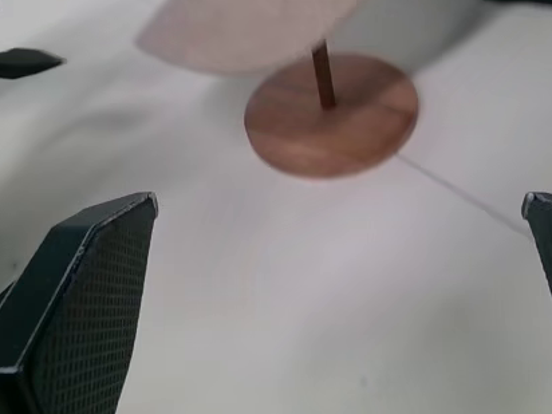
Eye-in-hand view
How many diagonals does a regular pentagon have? A regular pentagon has five diagonals.
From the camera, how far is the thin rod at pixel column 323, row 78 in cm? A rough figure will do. 41
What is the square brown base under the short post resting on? The base is round, on a white surface.
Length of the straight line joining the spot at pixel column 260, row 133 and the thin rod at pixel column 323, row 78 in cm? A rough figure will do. 7
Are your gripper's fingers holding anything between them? No, there is nothing between the gripper's fingers.
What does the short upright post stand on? A flat brown disc.
